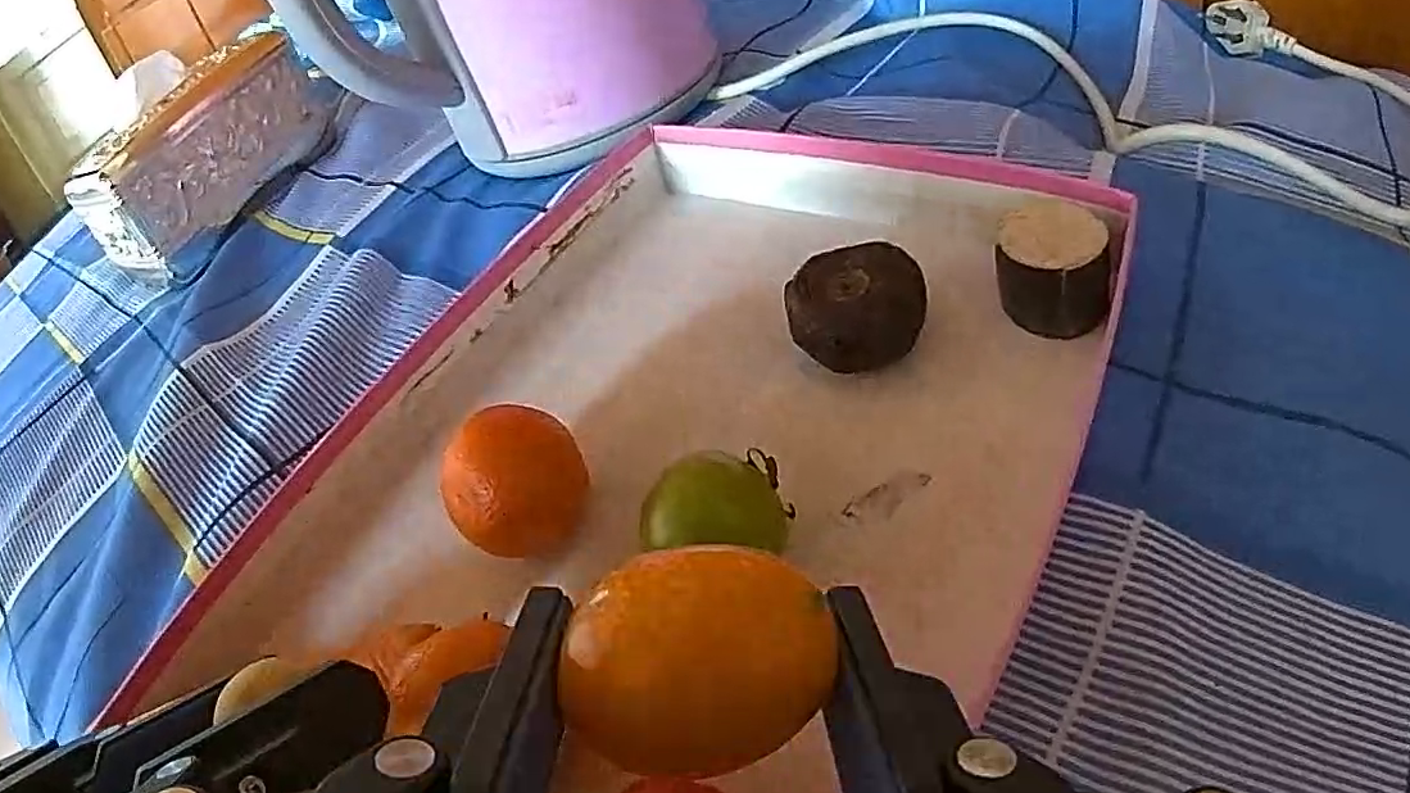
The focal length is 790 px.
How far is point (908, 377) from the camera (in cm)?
21.8
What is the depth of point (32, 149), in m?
2.769
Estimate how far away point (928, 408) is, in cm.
20.9
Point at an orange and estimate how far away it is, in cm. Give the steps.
Pixel: (513, 476)
Edges: (514, 404), (514, 557)
Size in pixels = 557 - 404 = 153 px
True size ≈ 3.8 cm
Depth = focal length · true size / size in pixels = 790 · 3.8 / 153 = 19.6 cm
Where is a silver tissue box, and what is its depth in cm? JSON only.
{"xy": [157, 186], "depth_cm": 39.0}
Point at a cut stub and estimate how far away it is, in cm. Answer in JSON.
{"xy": [1055, 250], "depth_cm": 20.2}
